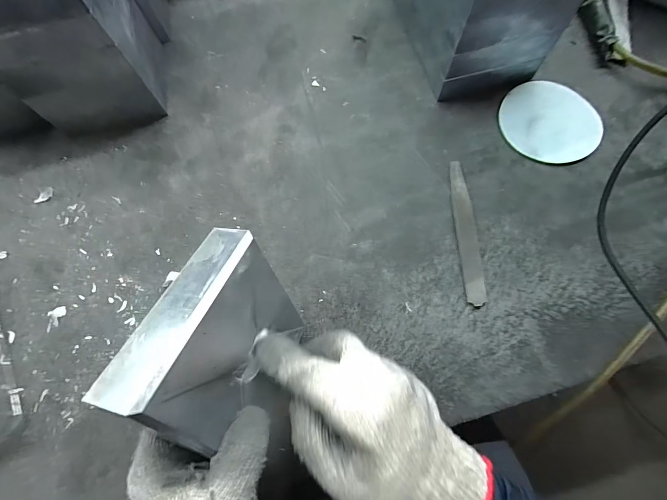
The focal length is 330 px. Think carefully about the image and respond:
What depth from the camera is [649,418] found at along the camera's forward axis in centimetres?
98.6

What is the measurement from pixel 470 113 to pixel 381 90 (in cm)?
11.7

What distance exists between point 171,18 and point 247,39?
0.386 ft

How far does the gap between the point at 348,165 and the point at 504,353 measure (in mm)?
263

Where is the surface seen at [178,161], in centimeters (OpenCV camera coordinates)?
(-19.1, -10.9, 40.4)

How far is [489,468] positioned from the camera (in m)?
0.230

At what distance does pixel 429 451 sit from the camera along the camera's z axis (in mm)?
209

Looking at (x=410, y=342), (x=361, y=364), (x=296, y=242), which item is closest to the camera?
(x=361, y=364)

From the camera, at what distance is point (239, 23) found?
0.475 metres

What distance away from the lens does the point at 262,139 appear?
16.17 inches

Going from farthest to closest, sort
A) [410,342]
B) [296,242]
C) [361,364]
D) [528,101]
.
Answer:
1. [528,101]
2. [296,242]
3. [410,342]
4. [361,364]

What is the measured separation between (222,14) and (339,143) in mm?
284

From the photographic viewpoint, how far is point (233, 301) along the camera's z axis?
0.718 feet

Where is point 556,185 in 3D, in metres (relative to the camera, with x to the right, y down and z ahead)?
(0.258, -0.074, 0.378)

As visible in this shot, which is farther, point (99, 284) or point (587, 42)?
point (587, 42)

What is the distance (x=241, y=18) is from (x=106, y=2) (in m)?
0.195

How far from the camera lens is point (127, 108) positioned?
1.321 ft

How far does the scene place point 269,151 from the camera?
0.406m

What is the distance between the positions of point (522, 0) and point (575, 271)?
274 mm

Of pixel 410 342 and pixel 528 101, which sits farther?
pixel 528 101

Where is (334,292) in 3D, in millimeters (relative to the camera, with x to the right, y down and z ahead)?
(1, 44, 347)

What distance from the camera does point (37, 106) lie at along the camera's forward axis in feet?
1.231
